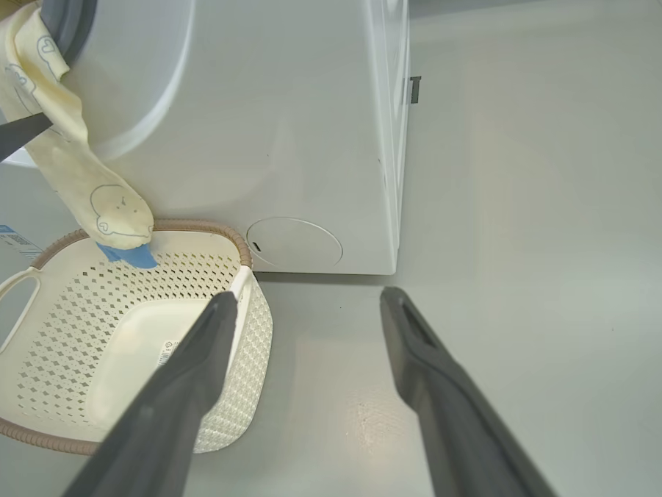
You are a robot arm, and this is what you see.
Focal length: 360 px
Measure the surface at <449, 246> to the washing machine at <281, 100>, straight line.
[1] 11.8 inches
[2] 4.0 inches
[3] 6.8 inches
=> 1
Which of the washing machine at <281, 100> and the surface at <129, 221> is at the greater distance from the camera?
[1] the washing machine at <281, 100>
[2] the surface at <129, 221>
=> 2
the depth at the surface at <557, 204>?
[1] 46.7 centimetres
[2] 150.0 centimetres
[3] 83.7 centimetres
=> 1
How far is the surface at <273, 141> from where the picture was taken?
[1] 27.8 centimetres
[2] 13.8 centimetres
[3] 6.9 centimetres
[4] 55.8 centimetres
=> 1
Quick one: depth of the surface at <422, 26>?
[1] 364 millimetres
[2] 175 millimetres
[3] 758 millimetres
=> 3
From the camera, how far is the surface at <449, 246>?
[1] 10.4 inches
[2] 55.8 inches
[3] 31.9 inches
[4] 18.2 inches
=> 4
